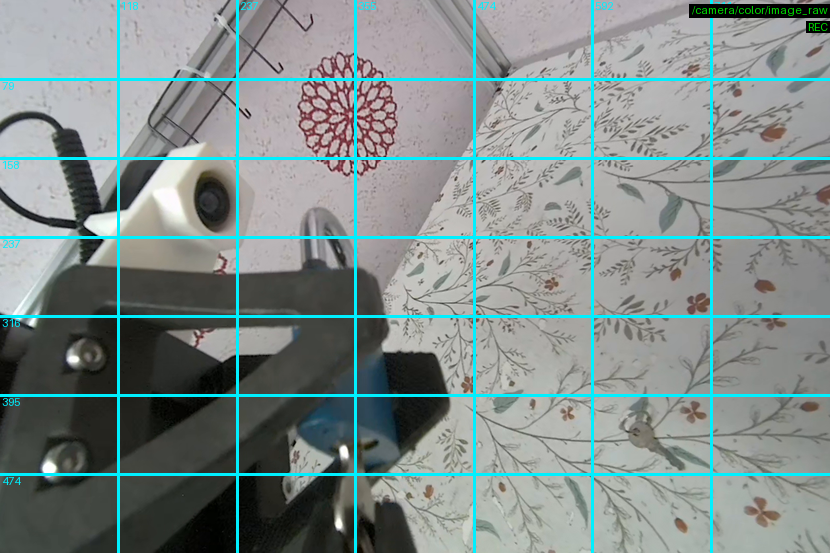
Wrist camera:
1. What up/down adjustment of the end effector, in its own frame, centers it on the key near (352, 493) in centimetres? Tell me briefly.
Looks like 1 cm up.
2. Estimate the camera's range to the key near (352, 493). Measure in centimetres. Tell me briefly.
Roughly 9 cm.
